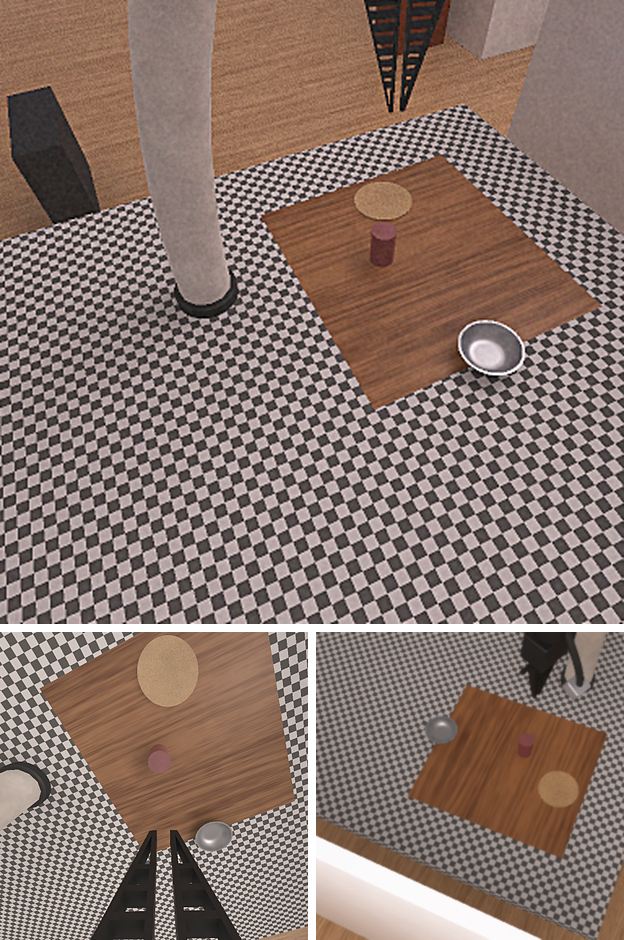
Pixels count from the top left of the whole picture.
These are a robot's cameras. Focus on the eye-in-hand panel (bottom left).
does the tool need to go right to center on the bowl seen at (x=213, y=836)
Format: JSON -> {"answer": true}
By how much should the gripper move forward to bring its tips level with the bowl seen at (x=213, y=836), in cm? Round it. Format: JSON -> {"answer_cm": 24}
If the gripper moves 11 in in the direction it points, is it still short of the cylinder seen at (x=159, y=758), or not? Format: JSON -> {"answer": false}
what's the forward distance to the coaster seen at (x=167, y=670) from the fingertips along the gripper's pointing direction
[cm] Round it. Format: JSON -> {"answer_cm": 23}
